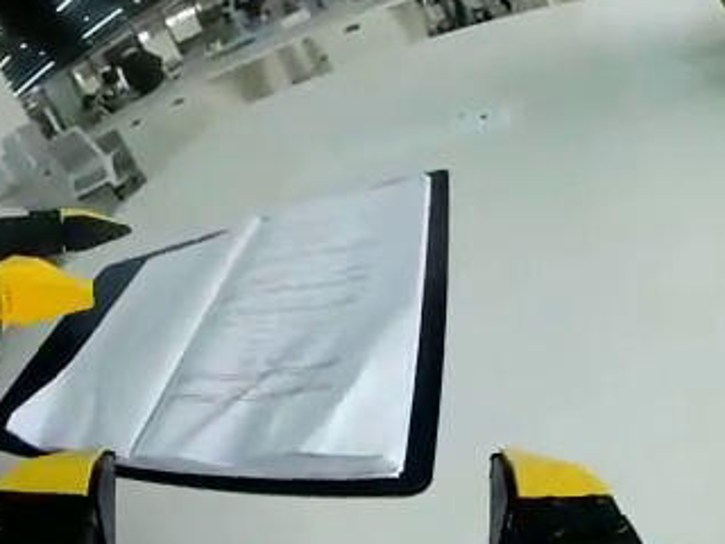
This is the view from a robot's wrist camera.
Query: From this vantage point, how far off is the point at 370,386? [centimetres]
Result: 25.4 centimetres
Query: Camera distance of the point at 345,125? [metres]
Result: 0.688 metres
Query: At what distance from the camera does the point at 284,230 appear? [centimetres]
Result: 45.9 centimetres
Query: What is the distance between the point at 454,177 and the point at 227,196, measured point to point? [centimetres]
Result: 34.3 centimetres
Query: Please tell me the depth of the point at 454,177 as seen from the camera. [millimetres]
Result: 434 millimetres
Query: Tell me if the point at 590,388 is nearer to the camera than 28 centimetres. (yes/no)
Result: Yes
